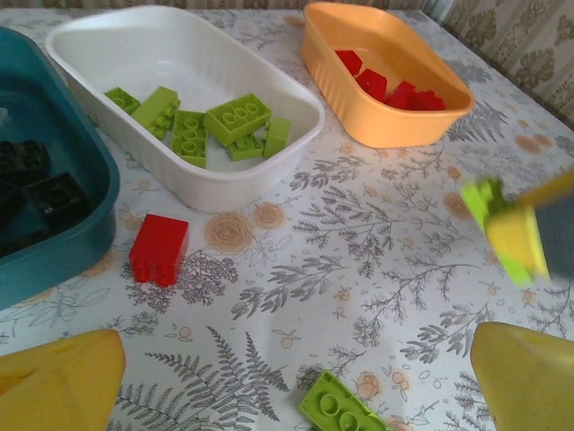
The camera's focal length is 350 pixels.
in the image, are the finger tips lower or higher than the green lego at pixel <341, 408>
Higher.
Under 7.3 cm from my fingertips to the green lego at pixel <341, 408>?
No.
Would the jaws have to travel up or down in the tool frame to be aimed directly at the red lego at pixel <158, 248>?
Down.
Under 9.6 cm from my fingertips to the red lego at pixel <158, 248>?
No.
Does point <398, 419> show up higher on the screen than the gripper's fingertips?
No.
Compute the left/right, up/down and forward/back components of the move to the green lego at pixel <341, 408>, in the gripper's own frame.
Right: 3.2 cm, down: 14.4 cm, forward: 8.3 cm.
